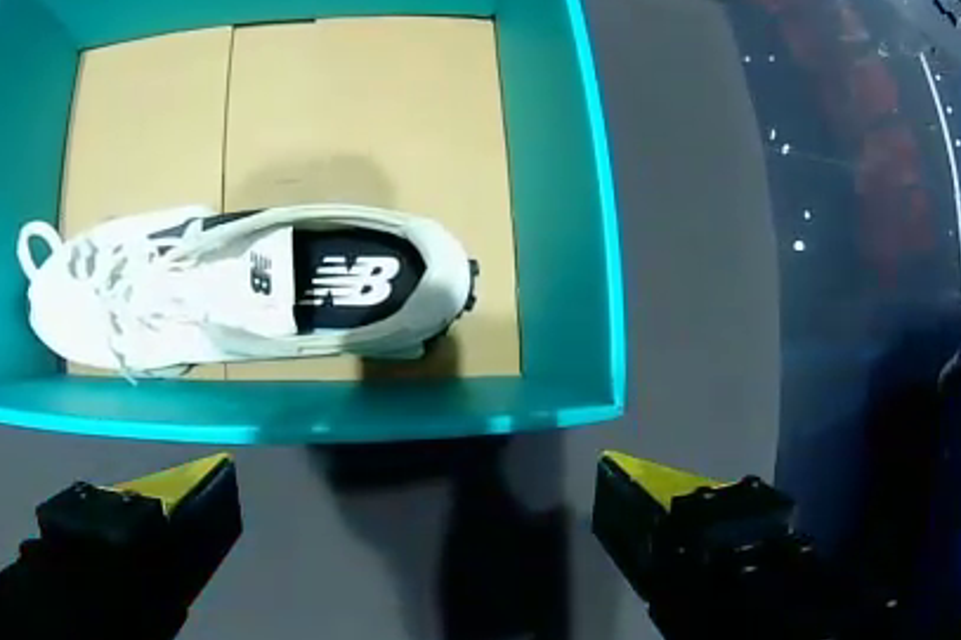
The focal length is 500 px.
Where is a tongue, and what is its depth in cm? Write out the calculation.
Position in the image: (260, 277)
Edge pixels: (256, 240), (260, 335)
Span in the image = √((260 - 256)² + (335 - 240)²) = 95 px
Physical span ≈ 4.7 cm
Distance = focal length × physical span / span in the image = 500 × 4.7 / 95 = 24.7 cm
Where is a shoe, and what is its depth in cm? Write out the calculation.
Position in the image: (166, 294)
Edge pixels: (243, 213), (254, 359)
Span in the image = √((254 - 243)² + (359 - 213)²) = 146 px
Physical span ≈ 7.2 cm
Distance = focal length × physical span / span in the image = 500 × 7.2 / 146 = 24.7 cm
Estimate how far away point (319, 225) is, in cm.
26.6
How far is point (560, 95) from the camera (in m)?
0.261
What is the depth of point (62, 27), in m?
0.289
